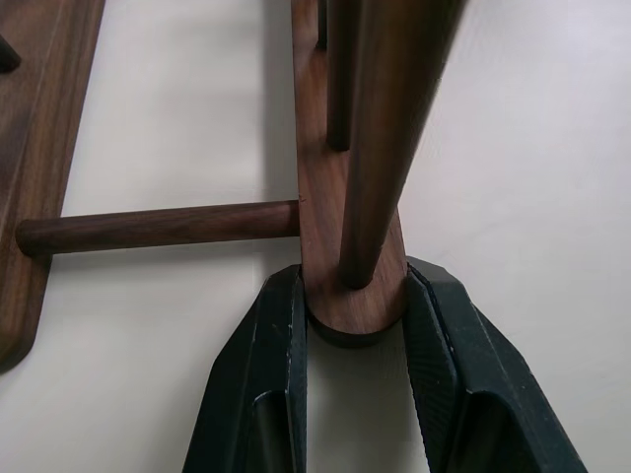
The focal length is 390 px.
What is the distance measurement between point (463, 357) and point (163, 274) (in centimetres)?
7.9

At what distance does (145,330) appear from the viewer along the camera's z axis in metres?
0.10

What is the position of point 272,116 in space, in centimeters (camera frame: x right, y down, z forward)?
(-1.4, -4.1, 13.0)

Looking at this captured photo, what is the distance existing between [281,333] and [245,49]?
0.387ft

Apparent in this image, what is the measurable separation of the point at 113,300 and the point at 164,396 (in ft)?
0.10

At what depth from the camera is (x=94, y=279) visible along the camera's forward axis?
10.5 centimetres

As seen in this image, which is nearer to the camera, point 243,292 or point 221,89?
point 243,292

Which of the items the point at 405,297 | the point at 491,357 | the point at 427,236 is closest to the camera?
the point at 491,357

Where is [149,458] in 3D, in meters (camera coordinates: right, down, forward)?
(-0.037, 0.049, 0.086)

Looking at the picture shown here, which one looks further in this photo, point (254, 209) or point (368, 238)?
point (254, 209)

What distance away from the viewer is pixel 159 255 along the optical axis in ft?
0.35

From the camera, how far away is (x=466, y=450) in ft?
0.21

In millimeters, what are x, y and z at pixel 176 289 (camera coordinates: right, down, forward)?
(-37, 13, 104)

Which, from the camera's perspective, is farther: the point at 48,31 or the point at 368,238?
the point at 48,31

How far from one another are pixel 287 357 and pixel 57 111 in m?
0.11

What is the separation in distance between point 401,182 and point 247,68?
0.11m

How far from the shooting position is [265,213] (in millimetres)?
98

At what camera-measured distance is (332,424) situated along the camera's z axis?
89 mm

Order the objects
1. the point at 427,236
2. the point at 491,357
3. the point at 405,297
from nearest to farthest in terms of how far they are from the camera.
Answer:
the point at 491,357
the point at 405,297
the point at 427,236

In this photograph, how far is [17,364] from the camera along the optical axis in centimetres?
9.7

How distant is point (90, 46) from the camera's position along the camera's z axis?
0.468 ft

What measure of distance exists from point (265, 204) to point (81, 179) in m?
0.07

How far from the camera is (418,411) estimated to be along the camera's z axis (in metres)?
0.08
